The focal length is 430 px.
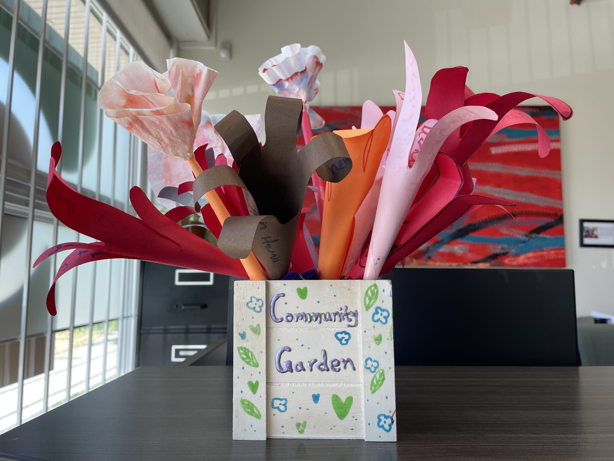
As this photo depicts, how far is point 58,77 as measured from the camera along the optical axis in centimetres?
174

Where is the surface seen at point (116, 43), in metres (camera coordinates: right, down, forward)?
(-1.05, -1.03, 2.35)

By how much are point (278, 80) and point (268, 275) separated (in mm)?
274

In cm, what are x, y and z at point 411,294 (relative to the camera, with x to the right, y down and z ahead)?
(24, 15, 98)

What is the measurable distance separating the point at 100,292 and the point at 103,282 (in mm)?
55

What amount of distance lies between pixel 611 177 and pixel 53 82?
12.3 feet

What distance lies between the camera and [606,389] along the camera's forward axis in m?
0.59

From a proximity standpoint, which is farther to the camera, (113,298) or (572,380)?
(113,298)

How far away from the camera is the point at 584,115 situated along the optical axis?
11.1 ft

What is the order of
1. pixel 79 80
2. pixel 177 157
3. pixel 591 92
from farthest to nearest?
pixel 591 92 > pixel 79 80 > pixel 177 157

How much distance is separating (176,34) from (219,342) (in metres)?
2.69

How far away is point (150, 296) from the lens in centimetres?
241

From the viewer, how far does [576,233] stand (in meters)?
3.27

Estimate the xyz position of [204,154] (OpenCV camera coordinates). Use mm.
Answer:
(-113, -84, 474)

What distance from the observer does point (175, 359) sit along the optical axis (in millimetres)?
2385

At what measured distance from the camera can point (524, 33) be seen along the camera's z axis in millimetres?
3426

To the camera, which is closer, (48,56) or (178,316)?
(48,56)

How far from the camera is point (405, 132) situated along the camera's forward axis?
0.40 meters

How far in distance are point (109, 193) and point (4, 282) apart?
39.6 inches

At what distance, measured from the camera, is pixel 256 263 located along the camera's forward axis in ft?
1.37

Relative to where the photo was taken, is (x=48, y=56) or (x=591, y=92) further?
(x=591, y=92)

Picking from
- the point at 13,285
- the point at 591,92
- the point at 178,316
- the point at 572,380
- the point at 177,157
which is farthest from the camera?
the point at 591,92

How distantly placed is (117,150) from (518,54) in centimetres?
309
